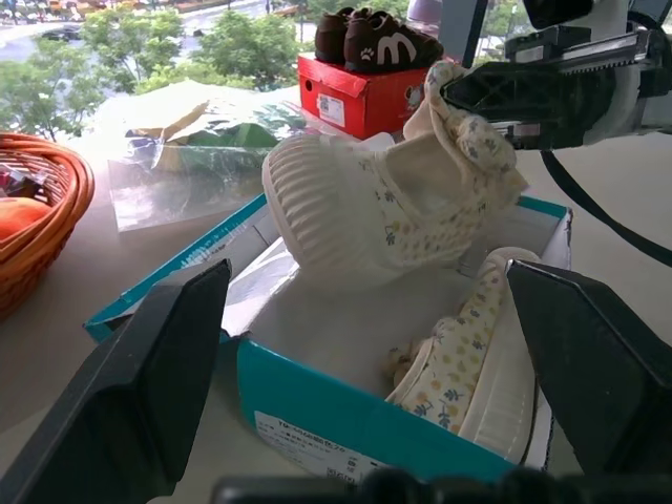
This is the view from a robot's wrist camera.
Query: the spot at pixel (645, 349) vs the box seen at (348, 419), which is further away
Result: the box seen at (348, 419)
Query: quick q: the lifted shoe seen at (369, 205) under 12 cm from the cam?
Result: no
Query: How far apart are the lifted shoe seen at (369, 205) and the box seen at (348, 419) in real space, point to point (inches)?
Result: 3.9 in
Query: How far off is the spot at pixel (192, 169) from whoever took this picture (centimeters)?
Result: 35.1 cm
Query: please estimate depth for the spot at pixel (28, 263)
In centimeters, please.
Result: 23.0 cm
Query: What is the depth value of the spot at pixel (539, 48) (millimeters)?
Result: 210 mm
